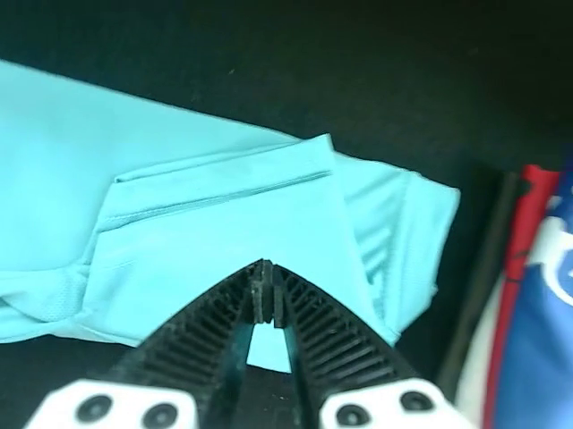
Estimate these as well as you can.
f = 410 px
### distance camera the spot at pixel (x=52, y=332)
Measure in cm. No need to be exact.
20

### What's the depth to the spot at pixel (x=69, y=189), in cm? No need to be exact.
20

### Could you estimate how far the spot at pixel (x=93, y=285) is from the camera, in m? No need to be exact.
0.20

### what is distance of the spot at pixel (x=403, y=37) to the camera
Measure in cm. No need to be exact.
21

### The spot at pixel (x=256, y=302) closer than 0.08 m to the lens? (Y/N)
N.

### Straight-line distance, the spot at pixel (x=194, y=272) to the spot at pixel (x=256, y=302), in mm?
95

